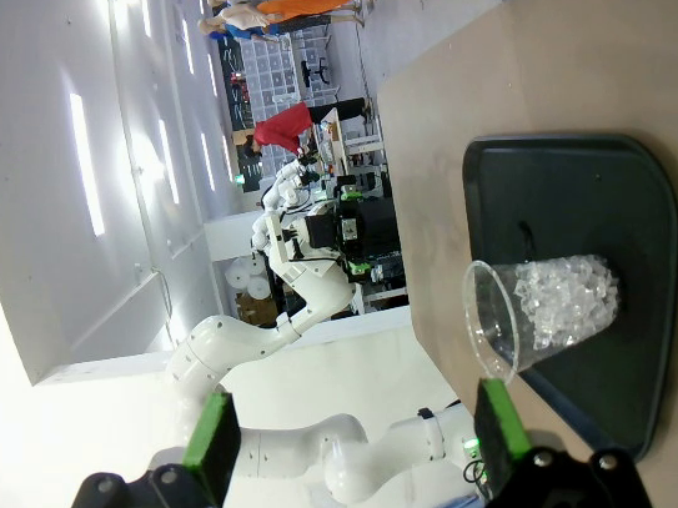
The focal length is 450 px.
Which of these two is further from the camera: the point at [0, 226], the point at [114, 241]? the point at [114, 241]
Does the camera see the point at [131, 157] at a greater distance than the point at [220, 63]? no
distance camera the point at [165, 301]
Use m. about 4.04 m
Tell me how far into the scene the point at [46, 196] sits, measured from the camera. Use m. about 2.35 m
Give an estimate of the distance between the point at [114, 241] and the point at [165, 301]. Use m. about 1.02 m
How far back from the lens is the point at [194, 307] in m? about 4.84 m
